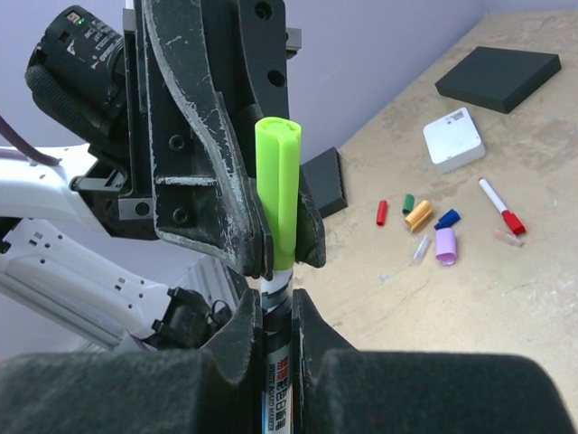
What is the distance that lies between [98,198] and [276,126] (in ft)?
0.752

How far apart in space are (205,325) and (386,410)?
53.0 cm

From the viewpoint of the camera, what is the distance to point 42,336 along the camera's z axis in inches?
33.37

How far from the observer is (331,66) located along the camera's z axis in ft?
2.451

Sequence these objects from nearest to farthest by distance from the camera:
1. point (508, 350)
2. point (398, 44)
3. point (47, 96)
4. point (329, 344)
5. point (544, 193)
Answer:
1. point (329, 344)
2. point (47, 96)
3. point (508, 350)
4. point (544, 193)
5. point (398, 44)

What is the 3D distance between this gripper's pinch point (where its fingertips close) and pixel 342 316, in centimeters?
39.4

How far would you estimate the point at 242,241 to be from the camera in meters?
0.104

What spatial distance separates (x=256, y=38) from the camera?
0.153 m

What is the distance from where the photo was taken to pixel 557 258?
40.0cm

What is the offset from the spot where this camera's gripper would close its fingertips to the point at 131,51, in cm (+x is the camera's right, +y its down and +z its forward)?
(-6.5, -10.1, 2.2)

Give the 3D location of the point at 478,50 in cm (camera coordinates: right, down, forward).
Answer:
(32.4, -28.5, 67.4)

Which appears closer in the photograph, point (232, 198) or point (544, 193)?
point (232, 198)

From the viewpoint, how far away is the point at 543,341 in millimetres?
360

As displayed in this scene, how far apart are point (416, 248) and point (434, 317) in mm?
105

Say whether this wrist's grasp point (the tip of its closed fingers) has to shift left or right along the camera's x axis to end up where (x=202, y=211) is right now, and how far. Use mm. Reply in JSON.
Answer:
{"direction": "left", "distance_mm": 29}

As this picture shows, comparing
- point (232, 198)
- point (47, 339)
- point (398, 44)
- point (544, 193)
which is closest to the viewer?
point (232, 198)

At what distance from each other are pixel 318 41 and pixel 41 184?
1.851 ft

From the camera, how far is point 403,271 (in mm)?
507

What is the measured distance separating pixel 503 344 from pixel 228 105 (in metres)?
0.368

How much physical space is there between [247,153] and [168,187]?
43 millimetres

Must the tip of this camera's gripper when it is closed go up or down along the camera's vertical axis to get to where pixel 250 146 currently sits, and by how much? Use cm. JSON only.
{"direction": "up", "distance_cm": 5.2}

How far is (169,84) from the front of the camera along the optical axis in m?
0.136

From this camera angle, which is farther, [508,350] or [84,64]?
[508,350]

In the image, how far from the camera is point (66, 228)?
2.347 ft

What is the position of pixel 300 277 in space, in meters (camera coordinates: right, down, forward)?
(0.018, 0.096, 0.624)

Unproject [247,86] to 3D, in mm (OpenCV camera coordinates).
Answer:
(-15, -48, 145)

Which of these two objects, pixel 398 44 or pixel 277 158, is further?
pixel 398 44
